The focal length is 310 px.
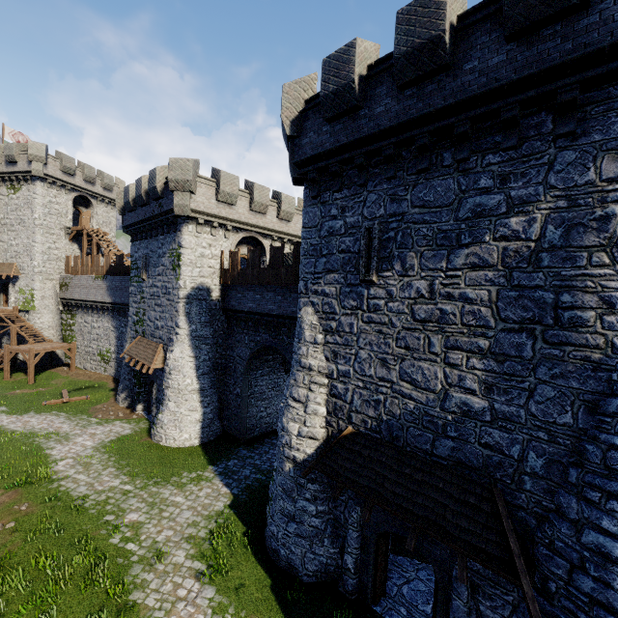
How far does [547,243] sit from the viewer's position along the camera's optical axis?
6660mm

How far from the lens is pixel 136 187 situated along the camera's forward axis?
70.4 feet

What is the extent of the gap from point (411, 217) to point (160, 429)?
61.3ft

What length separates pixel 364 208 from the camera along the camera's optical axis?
32.3 feet

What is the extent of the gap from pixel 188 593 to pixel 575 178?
1523 cm

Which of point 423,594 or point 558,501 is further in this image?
point 423,594

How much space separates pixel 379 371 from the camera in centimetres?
942

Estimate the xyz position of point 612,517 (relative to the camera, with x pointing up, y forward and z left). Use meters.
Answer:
(-3.78, 5.62, -5.52)

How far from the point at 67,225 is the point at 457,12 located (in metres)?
41.6

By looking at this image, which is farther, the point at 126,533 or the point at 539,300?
the point at 126,533

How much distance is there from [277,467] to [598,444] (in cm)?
955

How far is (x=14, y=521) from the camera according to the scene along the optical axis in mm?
12227

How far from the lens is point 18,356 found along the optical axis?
32.4m

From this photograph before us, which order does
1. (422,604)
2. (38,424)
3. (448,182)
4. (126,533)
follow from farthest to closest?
1. (38,424)
2. (126,533)
3. (422,604)
4. (448,182)

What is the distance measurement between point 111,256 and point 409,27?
3359 cm

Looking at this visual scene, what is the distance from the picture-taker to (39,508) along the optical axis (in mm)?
13031

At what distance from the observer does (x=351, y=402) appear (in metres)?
10.2

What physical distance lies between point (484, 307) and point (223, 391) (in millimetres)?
18205

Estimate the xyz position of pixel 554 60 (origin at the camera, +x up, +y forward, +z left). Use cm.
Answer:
(499, 621, -494)

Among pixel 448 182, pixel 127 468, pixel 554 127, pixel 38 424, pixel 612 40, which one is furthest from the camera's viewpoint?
pixel 38 424

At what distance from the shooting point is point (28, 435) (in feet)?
63.1

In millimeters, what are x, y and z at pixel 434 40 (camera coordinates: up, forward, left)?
(6432, 7391, -2991)

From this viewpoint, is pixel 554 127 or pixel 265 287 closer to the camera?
pixel 554 127
